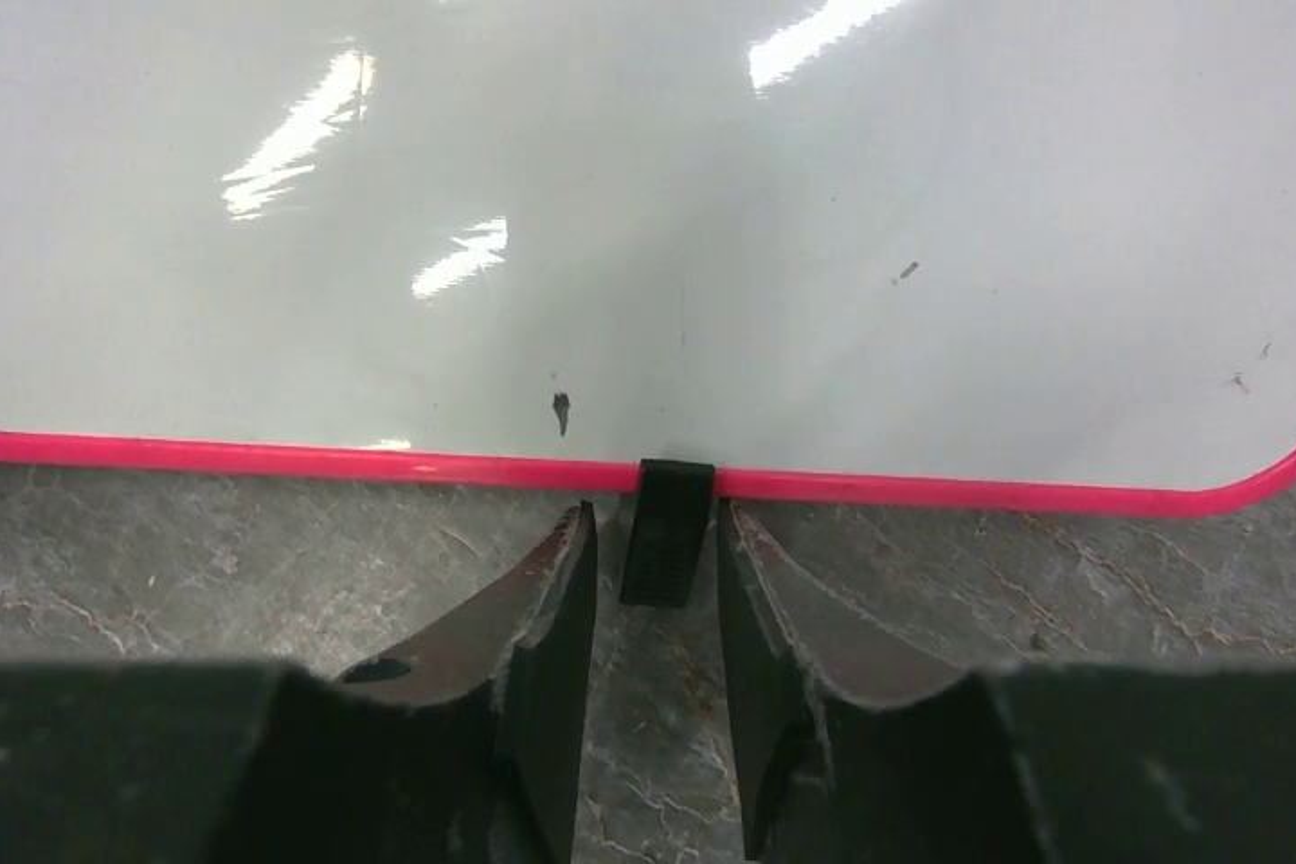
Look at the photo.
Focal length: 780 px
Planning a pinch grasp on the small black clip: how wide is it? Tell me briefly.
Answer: Something like 0.013 m.
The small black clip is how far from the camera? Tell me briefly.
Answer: Close to 0.142 m.
